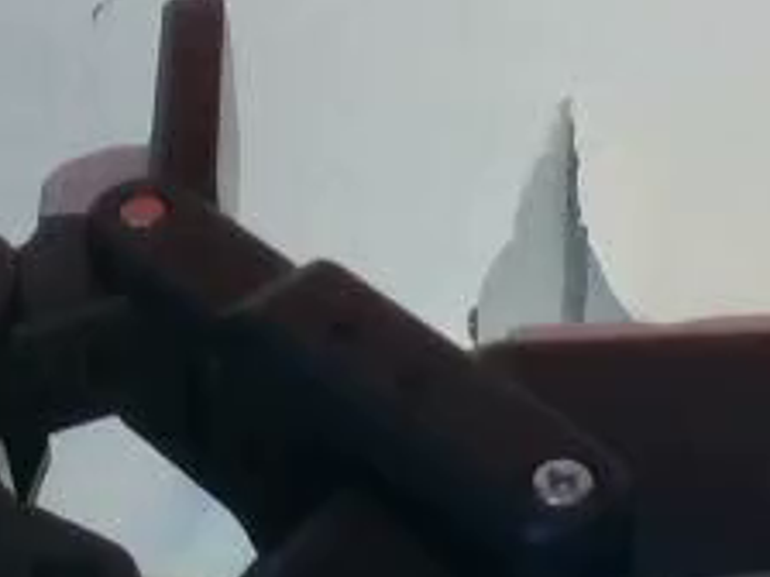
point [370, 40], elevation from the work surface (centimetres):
0.0
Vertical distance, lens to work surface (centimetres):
51.7
